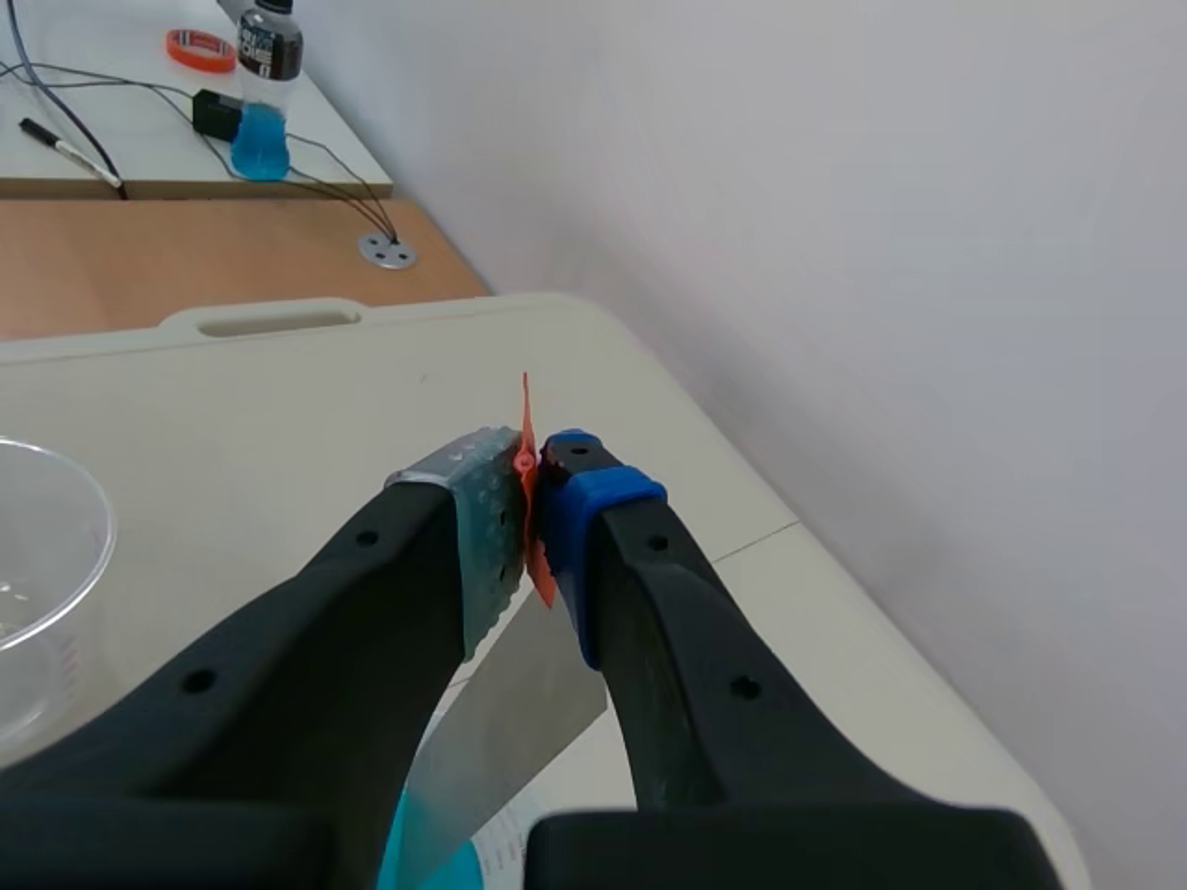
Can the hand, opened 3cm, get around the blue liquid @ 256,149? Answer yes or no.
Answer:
No.
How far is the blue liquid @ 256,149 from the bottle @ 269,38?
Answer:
14.3cm.
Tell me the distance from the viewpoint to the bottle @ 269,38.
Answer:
79.7cm.
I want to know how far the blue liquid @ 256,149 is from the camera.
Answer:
89.4cm.
